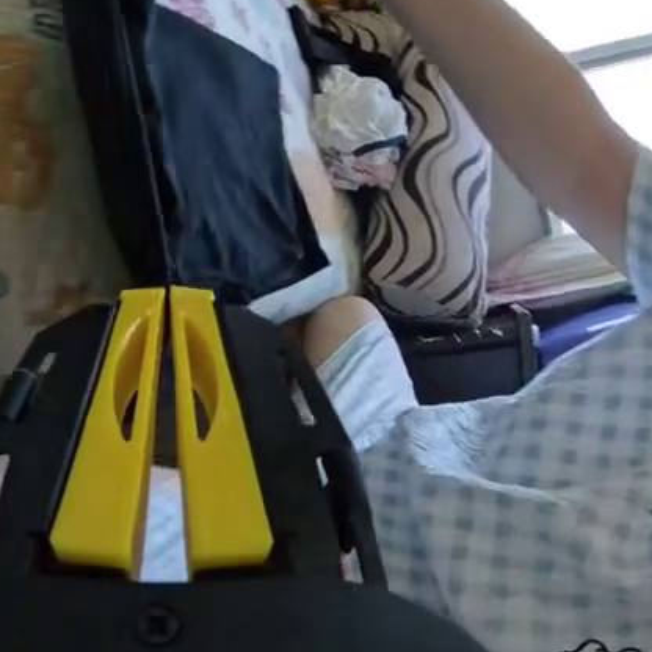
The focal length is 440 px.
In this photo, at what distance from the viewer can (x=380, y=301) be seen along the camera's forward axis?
1.031 metres

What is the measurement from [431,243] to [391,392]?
458 millimetres

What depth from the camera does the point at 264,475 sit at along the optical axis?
0.248 ft

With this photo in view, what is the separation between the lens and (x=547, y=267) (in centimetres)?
135.2

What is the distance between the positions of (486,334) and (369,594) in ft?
3.271

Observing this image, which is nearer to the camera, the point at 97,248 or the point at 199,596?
the point at 199,596

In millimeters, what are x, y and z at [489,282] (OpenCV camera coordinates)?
(536, -126, 1429)

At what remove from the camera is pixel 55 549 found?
2.15 inches

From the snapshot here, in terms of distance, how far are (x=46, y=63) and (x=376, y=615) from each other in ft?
1.367

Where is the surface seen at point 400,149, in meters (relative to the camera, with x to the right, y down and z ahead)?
(0.200, -0.416, 1.044)

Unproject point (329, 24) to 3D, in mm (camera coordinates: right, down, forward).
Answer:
(80, -971, 1268)

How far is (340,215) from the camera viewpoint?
3.182ft

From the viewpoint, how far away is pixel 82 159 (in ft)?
1.007

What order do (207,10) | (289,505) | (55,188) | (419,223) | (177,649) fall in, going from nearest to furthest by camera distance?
(177,649)
(289,505)
(55,188)
(207,10)
(419,223)

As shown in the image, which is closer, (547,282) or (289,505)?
(289,505)

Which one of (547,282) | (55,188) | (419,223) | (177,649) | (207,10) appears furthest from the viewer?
(547,282)

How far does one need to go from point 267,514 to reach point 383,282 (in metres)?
0.947

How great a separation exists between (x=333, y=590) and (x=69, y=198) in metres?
0.341

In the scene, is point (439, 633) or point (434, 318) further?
point (434, 318)

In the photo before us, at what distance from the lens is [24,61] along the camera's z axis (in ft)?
0.843

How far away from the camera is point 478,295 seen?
1.082m

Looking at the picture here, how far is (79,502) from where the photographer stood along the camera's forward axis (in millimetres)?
61

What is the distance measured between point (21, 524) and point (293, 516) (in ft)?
0.146
